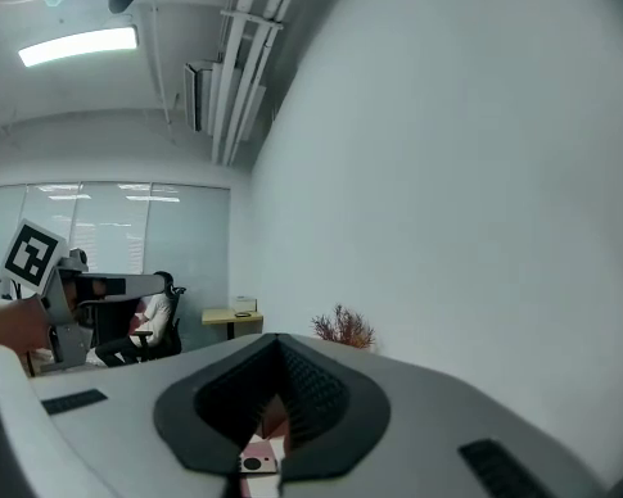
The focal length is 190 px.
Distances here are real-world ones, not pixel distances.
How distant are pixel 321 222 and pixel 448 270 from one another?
0.609 meters

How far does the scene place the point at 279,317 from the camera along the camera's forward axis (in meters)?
1.436

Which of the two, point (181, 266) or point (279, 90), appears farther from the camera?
point (181, 266)

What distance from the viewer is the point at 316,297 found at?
0.972 metres

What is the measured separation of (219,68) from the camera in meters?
1.139

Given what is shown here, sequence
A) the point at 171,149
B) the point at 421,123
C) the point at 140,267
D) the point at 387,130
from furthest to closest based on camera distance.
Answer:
the point at 171,149 → the point at 140,267 → the point at 387,130 → the point at 421,123

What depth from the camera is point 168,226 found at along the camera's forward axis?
6.564 feet

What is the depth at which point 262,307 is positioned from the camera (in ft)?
5.990

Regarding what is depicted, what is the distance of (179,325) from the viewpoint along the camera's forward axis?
75.64 inches

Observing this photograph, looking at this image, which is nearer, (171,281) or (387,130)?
(387,130)

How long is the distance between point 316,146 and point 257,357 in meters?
1.084

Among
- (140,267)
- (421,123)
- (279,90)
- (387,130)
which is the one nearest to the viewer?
(421,123)

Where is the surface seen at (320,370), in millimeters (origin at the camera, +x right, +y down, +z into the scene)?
(5, 51, 75)

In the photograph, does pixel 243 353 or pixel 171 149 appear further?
pixel 171 149

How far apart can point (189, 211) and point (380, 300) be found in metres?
2.429

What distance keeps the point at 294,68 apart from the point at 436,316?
185.5 centimetres

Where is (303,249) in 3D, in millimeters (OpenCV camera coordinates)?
(-43, 4, 1110)

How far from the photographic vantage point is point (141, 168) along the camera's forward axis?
187.2 cm

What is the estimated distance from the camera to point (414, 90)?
18.40 inches

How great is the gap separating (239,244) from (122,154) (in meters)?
2.155

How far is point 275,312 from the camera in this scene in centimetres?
150.0

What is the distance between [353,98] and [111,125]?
135.97 inches

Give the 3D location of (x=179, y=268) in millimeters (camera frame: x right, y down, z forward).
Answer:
(-1587, 258, 2008)
